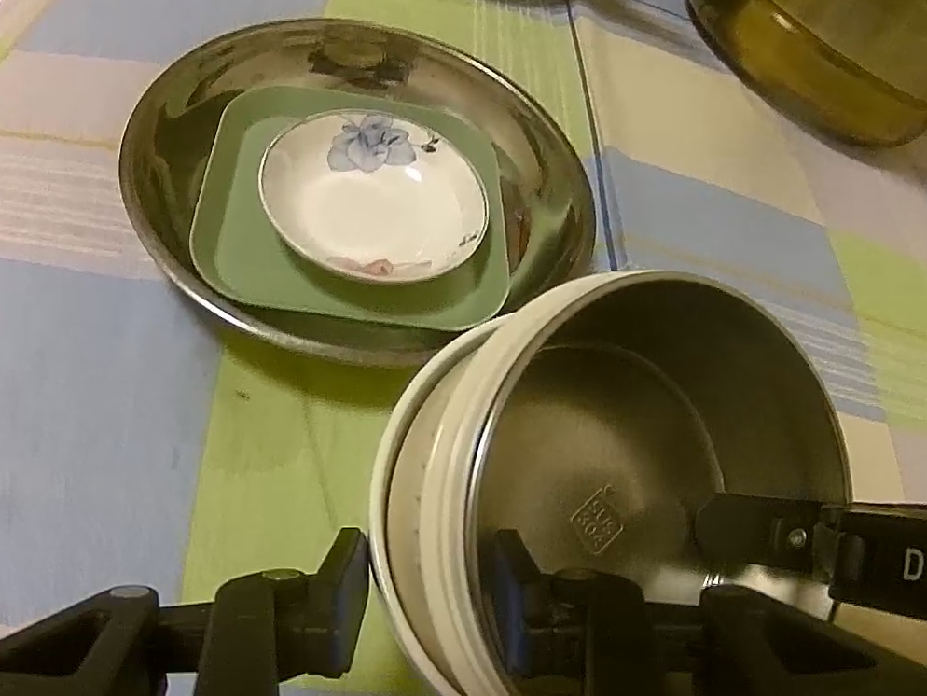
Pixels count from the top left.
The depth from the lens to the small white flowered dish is 0.32 m.
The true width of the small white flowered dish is 0.10 m.
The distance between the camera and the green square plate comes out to 0.29 m.
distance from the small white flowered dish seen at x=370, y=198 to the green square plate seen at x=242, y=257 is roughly 0.07 m
